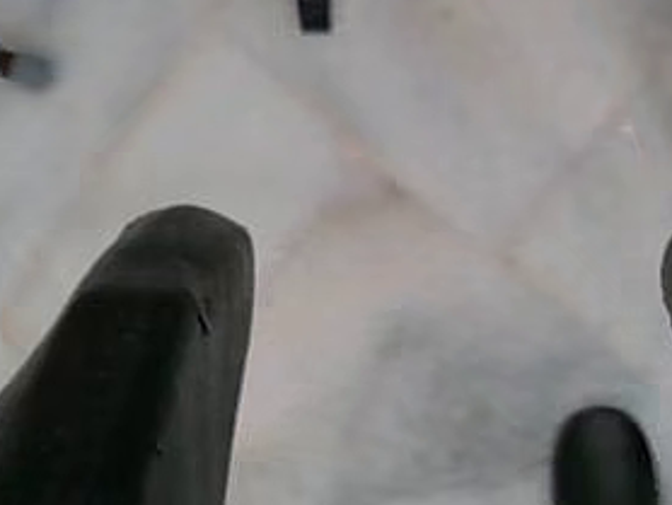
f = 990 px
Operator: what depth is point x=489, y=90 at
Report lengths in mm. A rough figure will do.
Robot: 663
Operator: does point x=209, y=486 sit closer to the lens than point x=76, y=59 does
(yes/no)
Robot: yes
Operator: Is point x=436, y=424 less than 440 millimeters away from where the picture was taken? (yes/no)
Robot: no
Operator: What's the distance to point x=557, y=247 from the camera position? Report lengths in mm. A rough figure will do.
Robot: 650
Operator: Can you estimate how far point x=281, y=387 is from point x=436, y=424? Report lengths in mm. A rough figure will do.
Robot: 104
